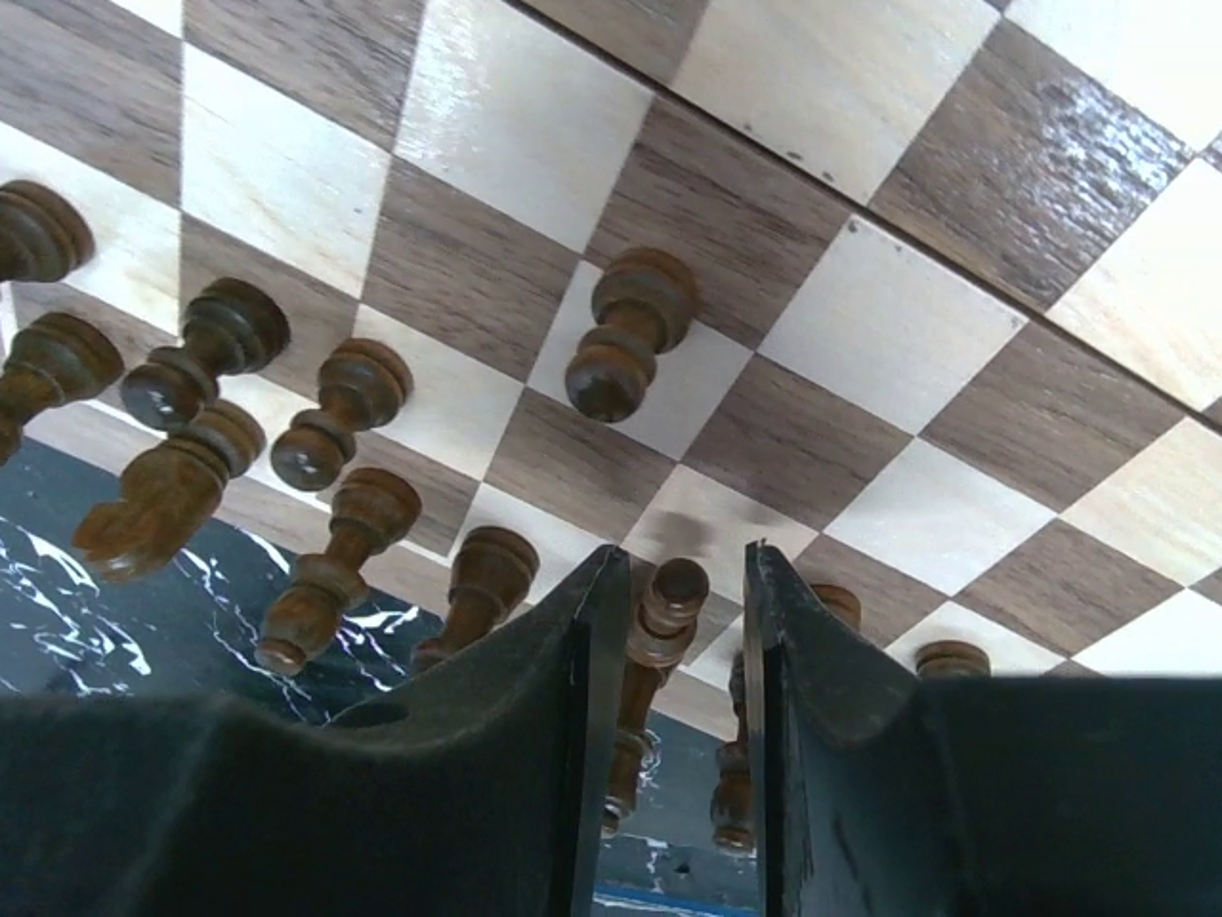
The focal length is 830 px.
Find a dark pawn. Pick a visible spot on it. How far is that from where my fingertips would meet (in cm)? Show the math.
Where the fingertips would meet: at (681, 565), depth ≈ 14.9 cm
Dark pawn: at (237, 329), depth ≈ 13.8 cm
Forward = object depth − fingertip depth = 13.8 − 14.9 = -1.1 cm
Right of the fingertips ≈ -7.4 cm
Down from the fingertips ≈ -4.1 cm
Straight-line distance = √(forward² + right² + down²) = √((-1.1)² + (-7.4)² + (-4.1)²) = 8.5 cm
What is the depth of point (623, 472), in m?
0.156
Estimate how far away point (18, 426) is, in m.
0.143
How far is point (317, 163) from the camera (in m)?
0.123
